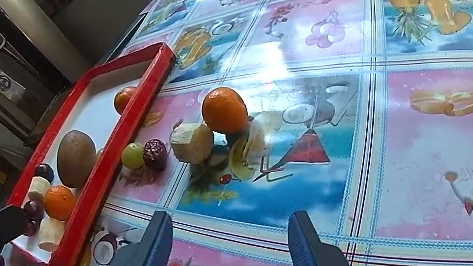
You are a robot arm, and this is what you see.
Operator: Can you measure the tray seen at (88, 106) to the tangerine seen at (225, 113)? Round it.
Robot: 30 centimetres.
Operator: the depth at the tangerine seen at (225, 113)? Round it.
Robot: 22 centimetres.
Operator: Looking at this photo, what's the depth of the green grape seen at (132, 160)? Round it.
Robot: 26 centimetres.
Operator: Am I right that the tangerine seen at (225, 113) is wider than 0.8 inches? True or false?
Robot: True.
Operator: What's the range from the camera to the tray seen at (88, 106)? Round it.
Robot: 42 centimetres.
